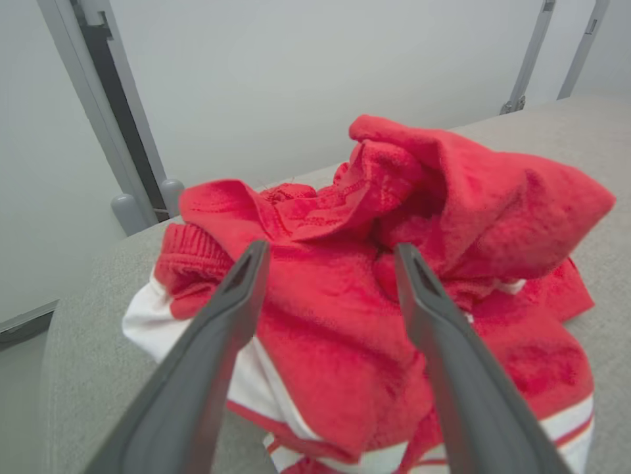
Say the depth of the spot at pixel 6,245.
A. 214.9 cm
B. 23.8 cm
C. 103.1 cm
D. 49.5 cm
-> D
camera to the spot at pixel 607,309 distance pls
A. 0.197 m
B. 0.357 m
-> A
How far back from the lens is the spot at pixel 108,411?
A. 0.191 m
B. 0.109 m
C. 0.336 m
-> A
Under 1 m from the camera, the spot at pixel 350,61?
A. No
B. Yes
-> B
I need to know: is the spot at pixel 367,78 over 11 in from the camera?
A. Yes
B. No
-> A
